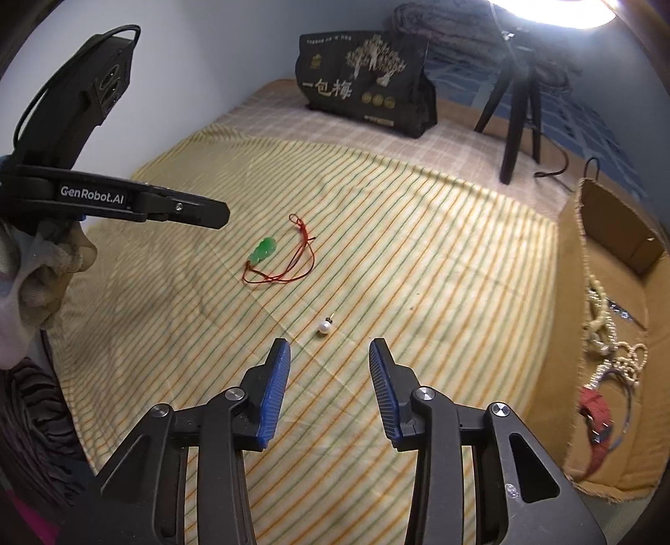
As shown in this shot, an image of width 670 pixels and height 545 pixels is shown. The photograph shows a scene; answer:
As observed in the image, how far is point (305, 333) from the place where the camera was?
0.577 feet

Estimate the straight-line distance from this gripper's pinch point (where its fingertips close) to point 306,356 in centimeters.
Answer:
4.5

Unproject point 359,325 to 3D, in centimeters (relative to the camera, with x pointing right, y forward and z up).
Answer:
(2.0, 17.3, -3.2)

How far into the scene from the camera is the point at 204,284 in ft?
0.697

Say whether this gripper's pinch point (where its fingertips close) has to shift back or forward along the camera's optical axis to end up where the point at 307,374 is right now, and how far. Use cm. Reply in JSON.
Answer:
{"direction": "forward", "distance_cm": 3.2}

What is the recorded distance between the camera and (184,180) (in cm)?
31.3

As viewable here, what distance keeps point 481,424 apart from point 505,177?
291mm

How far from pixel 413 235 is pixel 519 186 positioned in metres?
0.171

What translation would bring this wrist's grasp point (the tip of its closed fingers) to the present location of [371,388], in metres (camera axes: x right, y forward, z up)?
(0.025, 0.021, -0.033)

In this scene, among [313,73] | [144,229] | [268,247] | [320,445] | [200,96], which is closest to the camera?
[320,445]

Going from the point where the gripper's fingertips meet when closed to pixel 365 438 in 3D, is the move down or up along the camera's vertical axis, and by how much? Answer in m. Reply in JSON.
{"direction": "down", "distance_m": 0.061}

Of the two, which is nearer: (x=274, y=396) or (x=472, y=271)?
(x=274, y=396)

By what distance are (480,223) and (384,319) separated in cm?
13.0

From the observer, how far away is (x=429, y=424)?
6.2cm

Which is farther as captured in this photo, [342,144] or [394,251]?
[342,144]

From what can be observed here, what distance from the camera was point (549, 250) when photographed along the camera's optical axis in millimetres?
177

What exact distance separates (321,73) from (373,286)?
1.162 ft

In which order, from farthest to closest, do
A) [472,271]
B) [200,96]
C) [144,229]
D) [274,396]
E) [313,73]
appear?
[200,96] → [313,73] → [144,229] → [472,271] → [274,396]

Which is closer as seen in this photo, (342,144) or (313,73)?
(342,144)

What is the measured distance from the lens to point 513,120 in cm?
19.8

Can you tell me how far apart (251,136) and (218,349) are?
326 mm

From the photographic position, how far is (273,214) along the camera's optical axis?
0.244 m

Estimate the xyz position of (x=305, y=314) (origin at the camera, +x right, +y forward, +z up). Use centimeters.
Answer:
(-1.8, 18.4, -2.6)

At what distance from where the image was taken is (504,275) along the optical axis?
0.173 metres

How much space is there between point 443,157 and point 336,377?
0.270m

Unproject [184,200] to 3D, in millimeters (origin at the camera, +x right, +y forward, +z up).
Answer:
(-87, 133, 47)

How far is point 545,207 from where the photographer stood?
0.207m
